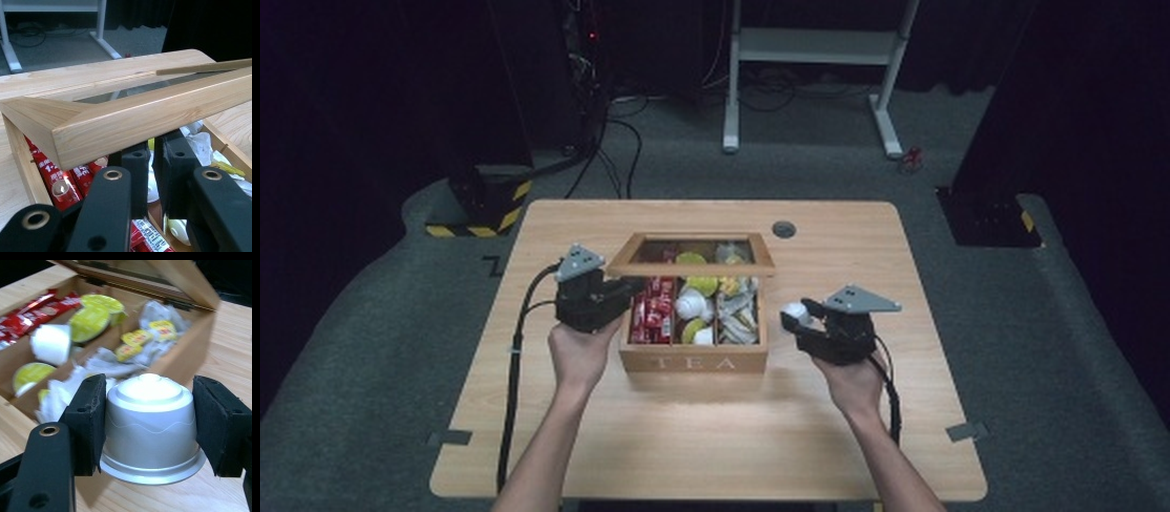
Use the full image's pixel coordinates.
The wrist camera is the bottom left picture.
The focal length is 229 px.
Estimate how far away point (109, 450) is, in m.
0.086
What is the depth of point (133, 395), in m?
0.082
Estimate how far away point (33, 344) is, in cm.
23.6
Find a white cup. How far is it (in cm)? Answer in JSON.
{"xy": [50, 344], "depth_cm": 22.7}
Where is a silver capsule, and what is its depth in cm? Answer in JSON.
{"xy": [150, 418], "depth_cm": 7.7}
